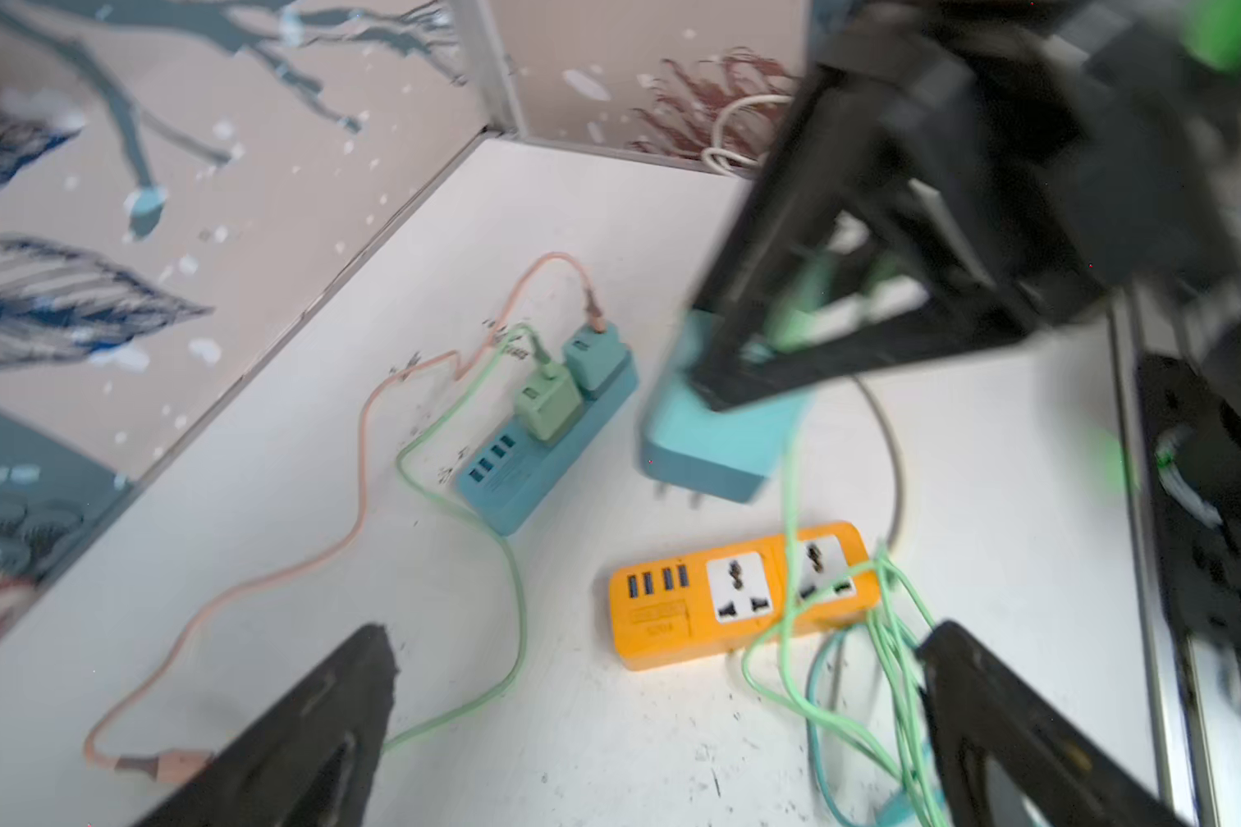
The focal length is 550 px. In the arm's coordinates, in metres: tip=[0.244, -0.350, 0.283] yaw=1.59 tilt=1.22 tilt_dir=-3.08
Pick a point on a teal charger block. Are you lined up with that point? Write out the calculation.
Teal charger block: pixel (712, 438)
Going straight down, the gripper lands at: (725, 805)
Offset right in the image ≈ 0.011 m (as if seen from straight overhead; perspective puts the point's pixel left of the landing spot)
Offset up in the image ≈ 0.061 m
Image right, in the arm's axes = (cos(yaw), sin(yaw)) = (cos(1.59), sin(1.59)) = (-0.019, 1.000)
Image up, in the arm's axes = (-sin(yaw), cos(yaw)) = (-1.000, -0.019)
Move = offset right × image right + offset up × image up = 0.011 × (-0.019, 1.000) + 0.061 × (-1.000, -0.019) = (-0.061, 0.010) m
Goal = tip + move = (0.244, -0.350) + (-0.061, 0.010) = (0.183, -0.340) m
Distance to move = √((-0.061)² + 0.010²) = 0.062 m
Lined up (within 0.02 m)? 0.062 ≥ 0.02, so no
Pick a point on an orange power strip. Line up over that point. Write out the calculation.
Orange power strip: pixel (733, 592)
Going straight down, the gripper lands at: (725, 805)
Offset right in the image ≈ 0.014 m
Offset up in the image ≈ 0.091 m
Image right, in the arm's axes = (cos(yaw), sin(yaw)) = (cos(1.59), sin(1.59)) = (-0.019, 1.000)
Image up, in the arm's axes = (-sin(yaw), cos(yaw)) = (-1.000, -0.019)
Move = offset right × image right + offset up × image up = 0.014 × (-0.019, 1.000) + 0.091 × (-1.000, -0.019) = (-0.091, 0.012) m
Goal = tip + move = (0.244, -0.350) + (-0.091, 0.012) = (0.153, -0.338) m
Distance to move = √((-0.091)² + 0.012²) = 0.092 m
Lined up before moving (within 0.02 m)? 0.092 ≥ 0.02, so no
